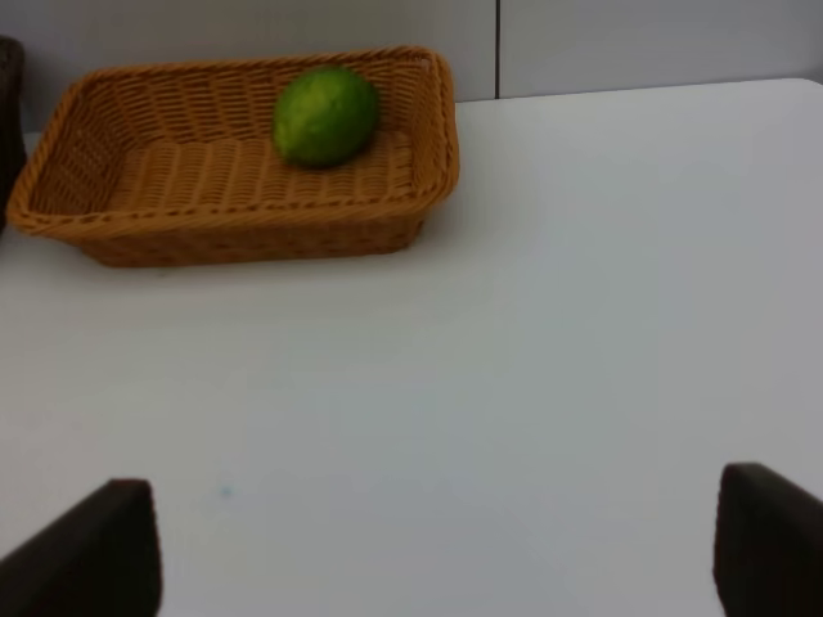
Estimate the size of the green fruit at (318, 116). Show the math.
Real span ≈ 7.9 cm
Opposite edges: (274, 116), (378, 116)
Apparent span = 378 - 274 = 104 px
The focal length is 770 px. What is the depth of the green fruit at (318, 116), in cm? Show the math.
Depth = focal length · real span / apparent span = 770 · 7.9 / 104 = 58.5 cm
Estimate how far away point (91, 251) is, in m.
0.522
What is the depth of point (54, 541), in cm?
9.6
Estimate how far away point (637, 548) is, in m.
0.383
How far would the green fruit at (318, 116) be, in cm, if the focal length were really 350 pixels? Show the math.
Depth = focal length · real span / apparent span = 350 · 7.9 / 104 = 26.6 cm
